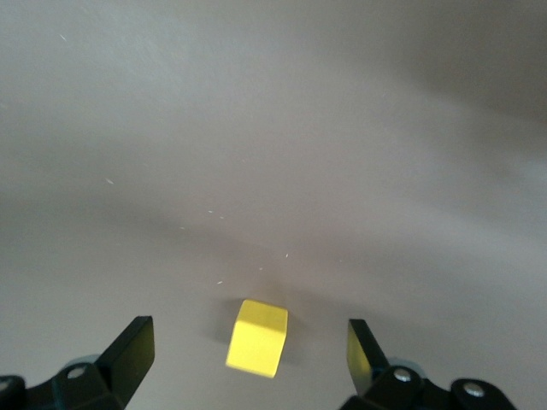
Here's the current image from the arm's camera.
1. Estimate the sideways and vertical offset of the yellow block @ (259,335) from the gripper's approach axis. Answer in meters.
0.003 meters left, then 0.078 meters down.
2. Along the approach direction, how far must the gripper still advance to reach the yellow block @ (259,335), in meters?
0.138 meters.
